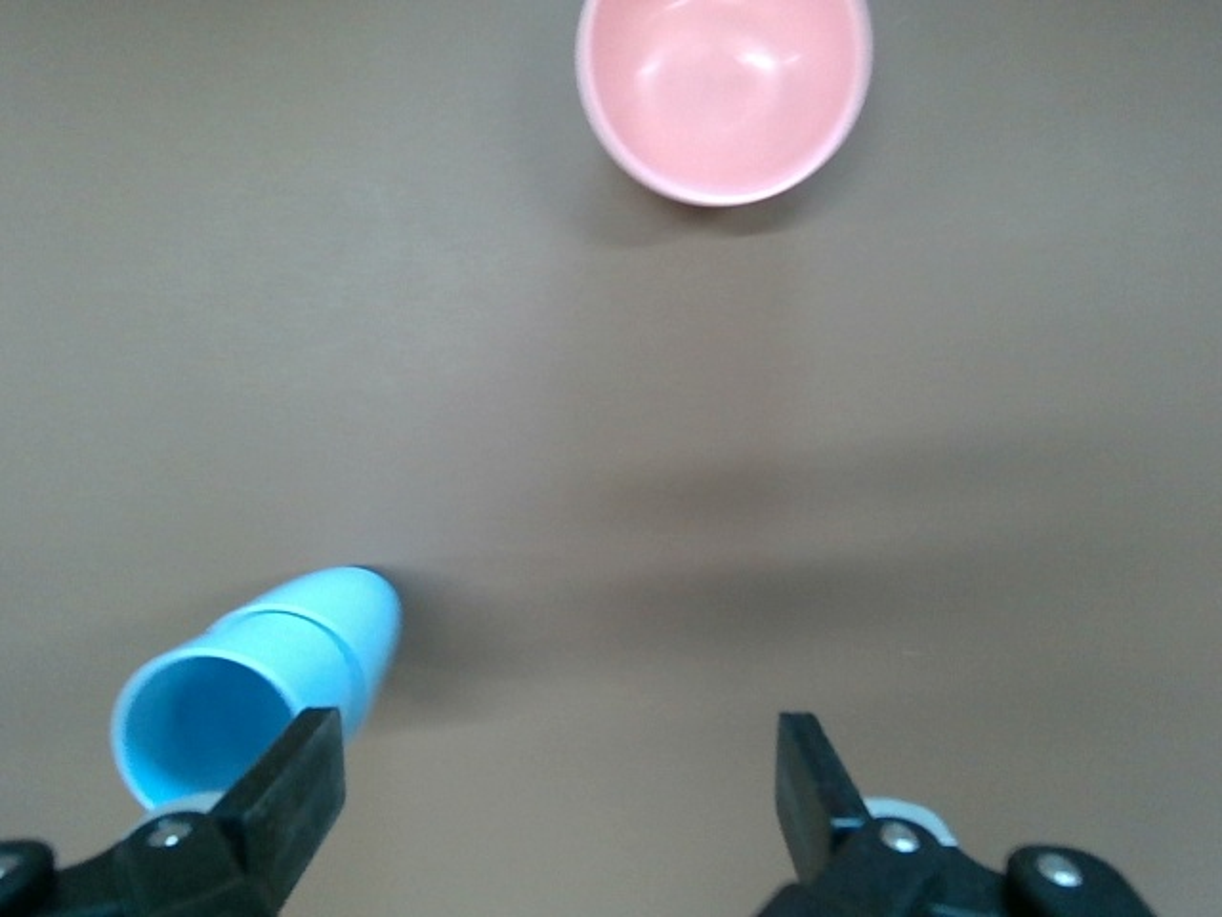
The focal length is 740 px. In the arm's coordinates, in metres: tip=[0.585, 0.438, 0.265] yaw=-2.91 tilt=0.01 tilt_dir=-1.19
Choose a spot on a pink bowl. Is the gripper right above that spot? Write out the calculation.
Pink bowl: pixel (718, 100)
Where the gripper would land: (593, 515)
Error right in the image ≈ 0.070 m
Error up in the image ≈ 0.225 m
Image right, in the arm's axes = (cos(yaw), sin(yaw)) = (cos(-2.91), sin(-2.91)) = (-0.973, -0.230)
Image up, in the arm's axes = (-sin(yaw), cos(yaw)) = (0.230, -0.973)
Move = error right × image right + error up × image up = 0.070 × (-0.973, -0.230) + 0.225 × (0.230, -0.973) = (-0.016, -0.235) m
Target = tip + move = (0.585, 0.438) + (-0.016, -0.235) = (0.569, 0.203) m
Distance to move = √((-0.016)² + (-0.235)²) = 0.236 m
Lined up (within 0.02 m)? 0.236 ≥ 0.02, so no
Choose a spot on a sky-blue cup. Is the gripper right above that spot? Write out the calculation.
Sky-blue cup: pixel (210, 717)
Where the gripper would land: (593, 515)
Error right in the image ≈ -0.157 m
Error up in the image ≈ -0.060 m
Image right, in the arm's axes = (cos(yaw), sin(yaw)) = (cos(-2.91), sin(-2.91)) = (-0.973, -0.230)
Image up, in the arm's axes = (-sin(yaw), cos(yaw)) = (0.230, -0.973)
Move = error right × image right + error up × image up = -0.157 × (-0.973, -0.230) + (-0.060) × (0.230, -0.973) = (0.139, 0.094) m
Target = tip + move = (0.585, 0.438) + (0.139, 0.094) = (0.724, 0.532) m
Distance to move = √(0.139² + 0.094²) = 0.168 m
Lined up (within 0.02 m)? 0.168 ≥ 0.02, so no
